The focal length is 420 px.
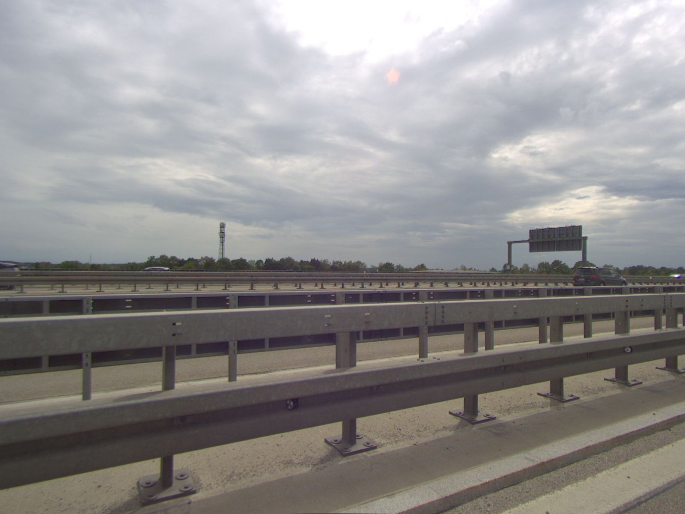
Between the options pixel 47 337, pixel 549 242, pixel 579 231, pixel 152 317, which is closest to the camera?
pixel 152 317

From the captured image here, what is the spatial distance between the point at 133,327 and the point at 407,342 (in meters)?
5.84

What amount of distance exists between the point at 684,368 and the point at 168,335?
8.58m

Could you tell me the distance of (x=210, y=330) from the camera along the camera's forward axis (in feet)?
29.0

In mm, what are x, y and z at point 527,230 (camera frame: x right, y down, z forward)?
(34848, -4857, 79340)

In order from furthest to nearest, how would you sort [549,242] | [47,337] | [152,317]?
[549,242], [47,337], [152,317]

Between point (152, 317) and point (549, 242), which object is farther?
point (549, 242)

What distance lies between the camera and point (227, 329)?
9179 mm

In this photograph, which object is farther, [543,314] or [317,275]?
[317,275]

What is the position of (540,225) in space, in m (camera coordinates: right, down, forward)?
(36.46, -5.53, 77.54)

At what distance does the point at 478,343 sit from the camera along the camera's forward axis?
759cm

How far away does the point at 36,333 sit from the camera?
8155 millimetres

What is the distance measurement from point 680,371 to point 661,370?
1.01 ft

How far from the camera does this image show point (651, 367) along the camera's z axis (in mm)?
5657

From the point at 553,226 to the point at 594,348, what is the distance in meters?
79.1

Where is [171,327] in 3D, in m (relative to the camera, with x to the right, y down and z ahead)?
(-3.66, 1.46, 9.01)

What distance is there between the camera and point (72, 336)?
810cm

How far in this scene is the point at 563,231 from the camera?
73369 millimetres

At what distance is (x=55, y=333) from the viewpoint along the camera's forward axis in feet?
27.2

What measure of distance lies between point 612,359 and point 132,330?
8.44 m

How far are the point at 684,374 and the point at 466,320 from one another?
3763 mm

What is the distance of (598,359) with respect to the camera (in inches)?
169

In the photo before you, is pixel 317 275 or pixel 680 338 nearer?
pixel 680 338
